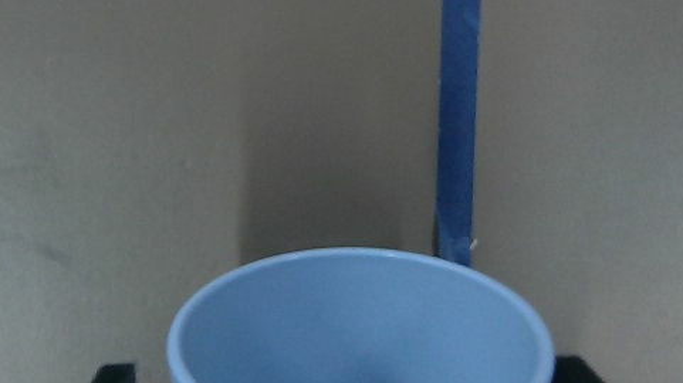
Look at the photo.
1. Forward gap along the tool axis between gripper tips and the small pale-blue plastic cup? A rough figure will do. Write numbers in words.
nine millimetres
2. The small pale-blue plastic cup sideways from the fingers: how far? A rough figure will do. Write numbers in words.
three millimetres to the left
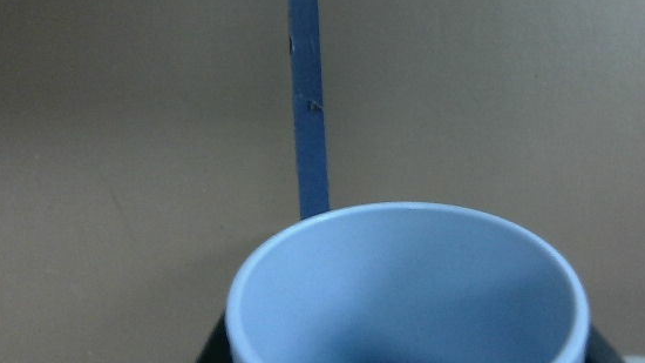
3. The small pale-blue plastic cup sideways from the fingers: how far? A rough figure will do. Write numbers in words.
four millimetres to the left
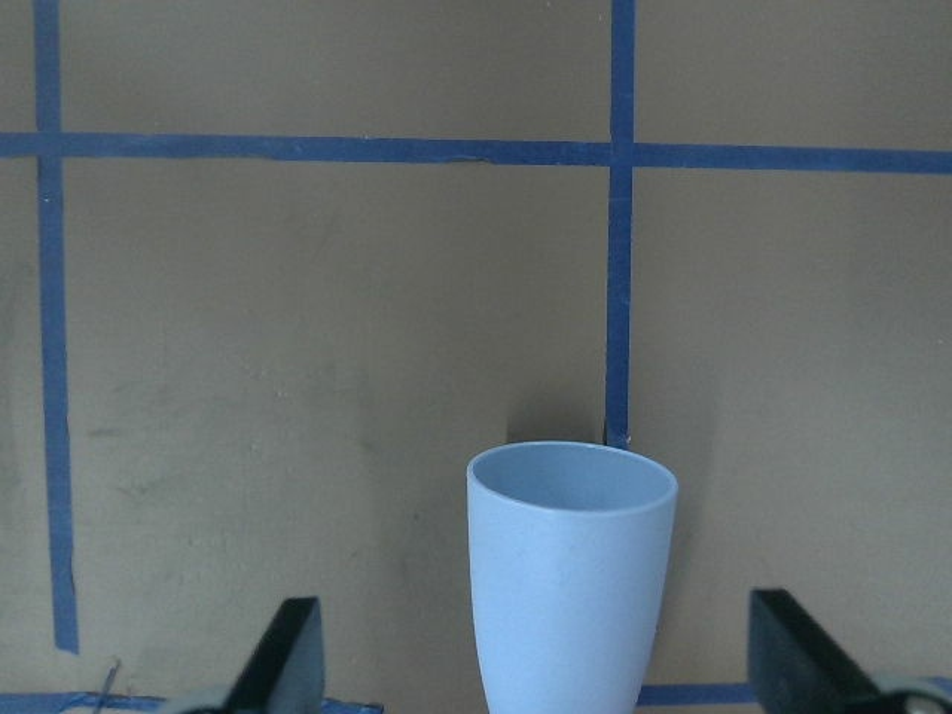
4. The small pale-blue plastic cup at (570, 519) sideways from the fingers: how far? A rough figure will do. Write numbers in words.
seventeen millimetres to the right
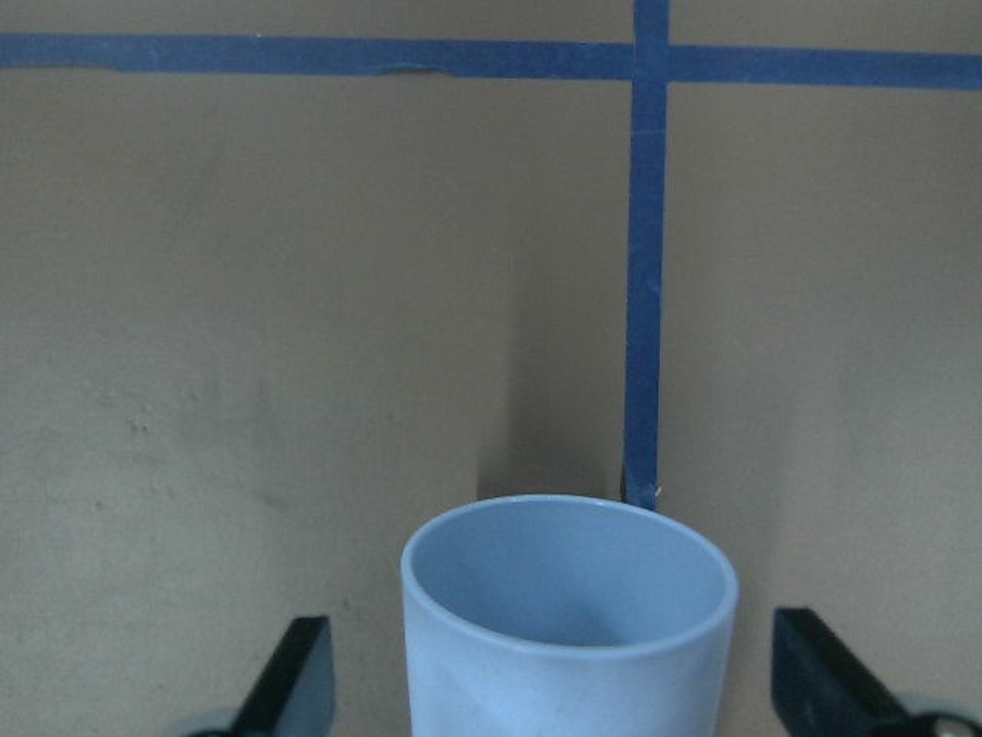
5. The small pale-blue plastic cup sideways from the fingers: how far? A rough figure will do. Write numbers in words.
seven millimetres to the right
